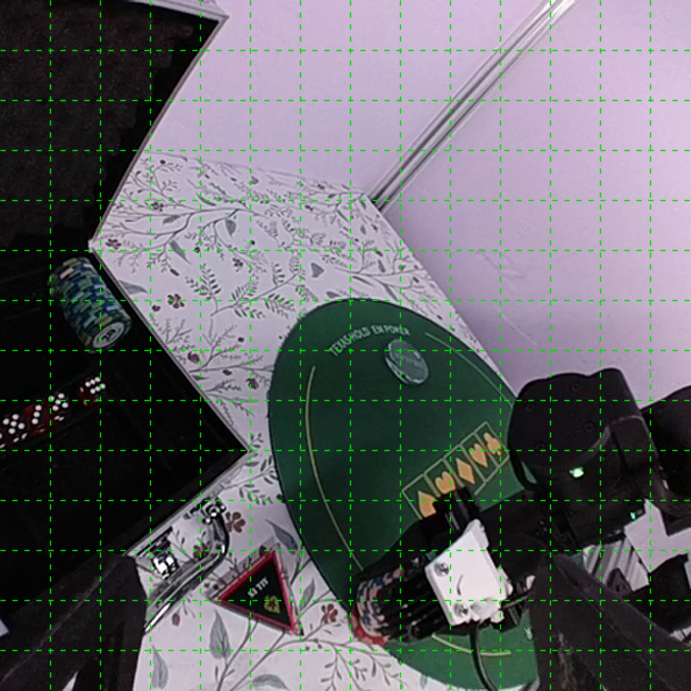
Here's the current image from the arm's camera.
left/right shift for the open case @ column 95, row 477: 14.7 centimeters left.
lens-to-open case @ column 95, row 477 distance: 26.7 centimeters.
